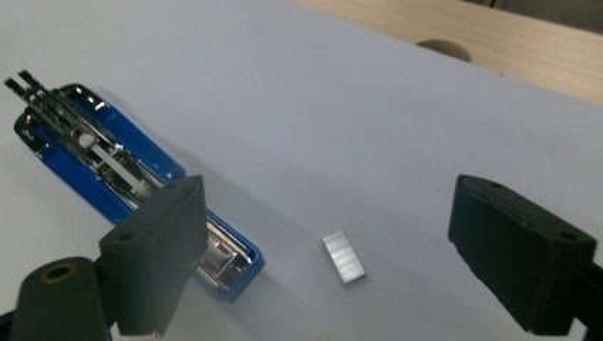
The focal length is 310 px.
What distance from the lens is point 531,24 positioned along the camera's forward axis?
0.845ft

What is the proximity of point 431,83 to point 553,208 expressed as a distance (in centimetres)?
10.2

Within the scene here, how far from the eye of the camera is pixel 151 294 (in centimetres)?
6.4

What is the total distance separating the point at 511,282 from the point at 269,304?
0.349 feet

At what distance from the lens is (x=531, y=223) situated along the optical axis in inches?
2.69

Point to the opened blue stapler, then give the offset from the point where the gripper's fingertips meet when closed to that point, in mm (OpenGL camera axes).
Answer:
(107, 171), offset (-110, 6, -48)

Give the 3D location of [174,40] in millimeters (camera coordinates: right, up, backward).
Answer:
(-110, 112, -266)

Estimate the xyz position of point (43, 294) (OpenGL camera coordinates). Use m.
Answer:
(-0.046, -0.022, -0.054)

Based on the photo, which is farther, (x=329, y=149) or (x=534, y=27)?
(x=534, y=27)

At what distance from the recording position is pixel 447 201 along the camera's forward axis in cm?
16.4

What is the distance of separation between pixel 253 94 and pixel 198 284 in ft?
0.430

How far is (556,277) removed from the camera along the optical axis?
0.206 feet

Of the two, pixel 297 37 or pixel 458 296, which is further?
pixel 297 37

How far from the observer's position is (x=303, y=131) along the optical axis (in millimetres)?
199

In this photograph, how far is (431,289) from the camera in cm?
14.4

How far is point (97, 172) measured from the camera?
16.1 centimetres

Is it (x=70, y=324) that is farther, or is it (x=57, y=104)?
(x=57, y=104)

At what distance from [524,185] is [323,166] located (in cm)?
10.8
